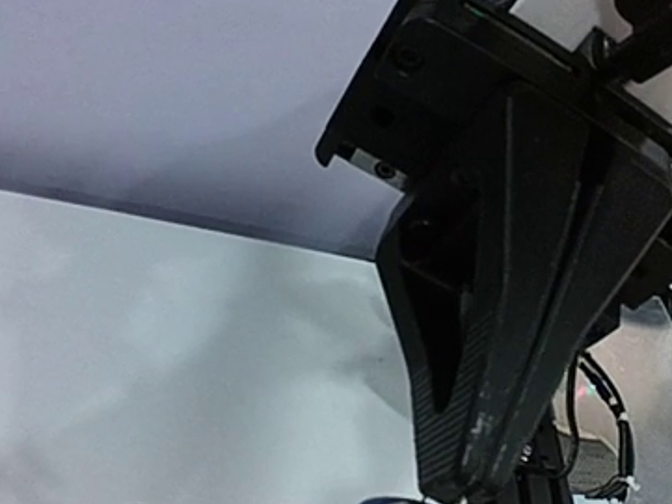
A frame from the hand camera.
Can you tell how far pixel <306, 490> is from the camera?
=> 0.445m
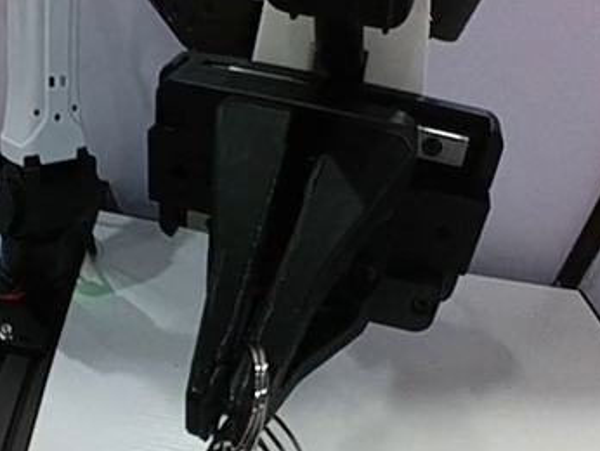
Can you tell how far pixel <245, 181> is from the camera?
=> 0.134m
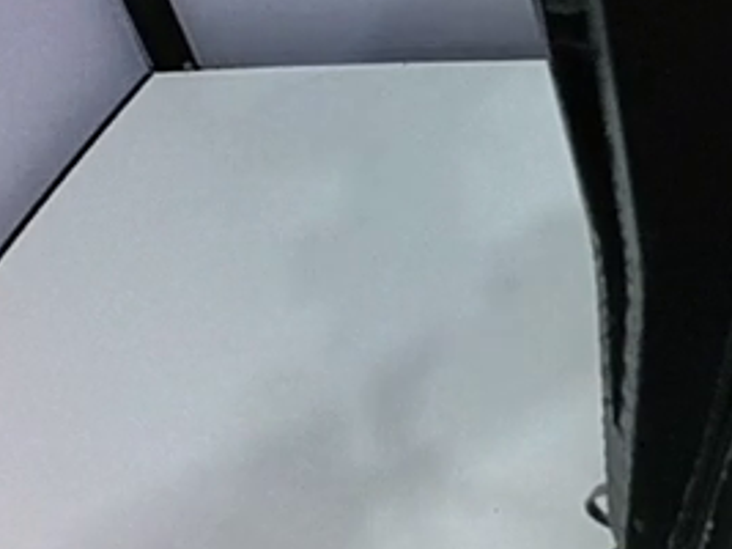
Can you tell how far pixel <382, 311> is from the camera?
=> 0.533m
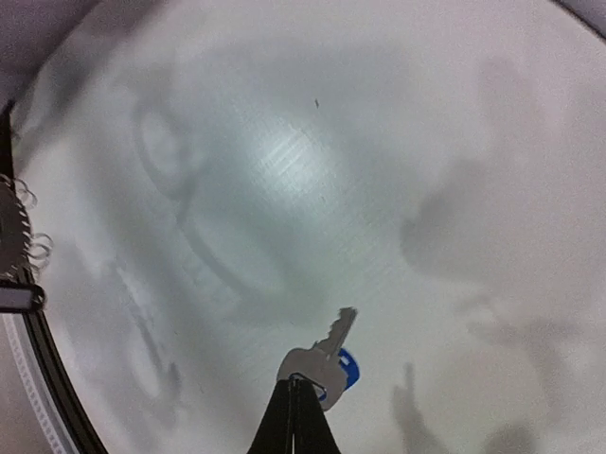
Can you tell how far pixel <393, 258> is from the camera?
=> 0.213m
